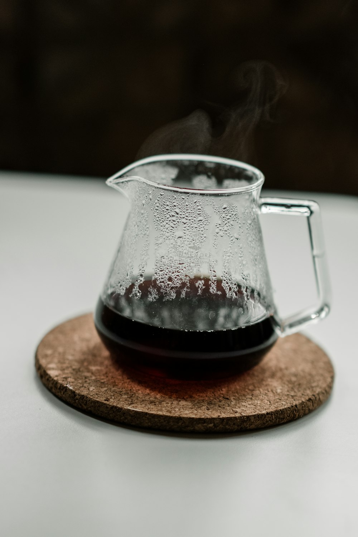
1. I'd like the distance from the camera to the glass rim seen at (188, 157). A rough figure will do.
It's 55 centimeters away.
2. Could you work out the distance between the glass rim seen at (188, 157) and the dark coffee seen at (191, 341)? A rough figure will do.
14 centimeters
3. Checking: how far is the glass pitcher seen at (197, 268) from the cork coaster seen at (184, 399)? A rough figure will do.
Roughly 8 centimeters.
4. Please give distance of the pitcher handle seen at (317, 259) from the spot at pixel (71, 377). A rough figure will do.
Roughly 17 centimeters.
